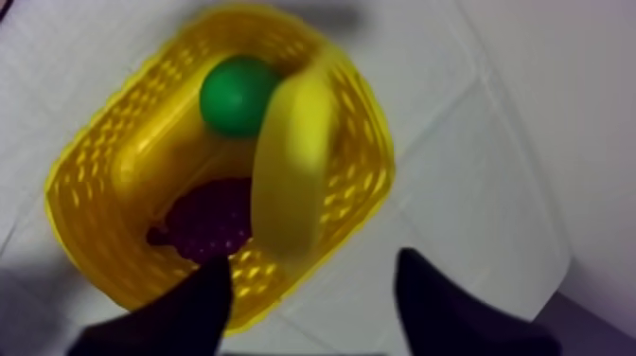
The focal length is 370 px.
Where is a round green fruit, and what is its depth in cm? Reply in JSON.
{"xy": [238, 94], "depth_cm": 24.1}
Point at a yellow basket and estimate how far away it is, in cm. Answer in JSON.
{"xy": [89, 180], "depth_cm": 21.9}
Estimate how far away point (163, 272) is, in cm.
26.7
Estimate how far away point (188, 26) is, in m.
0.172
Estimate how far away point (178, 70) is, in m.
0.221
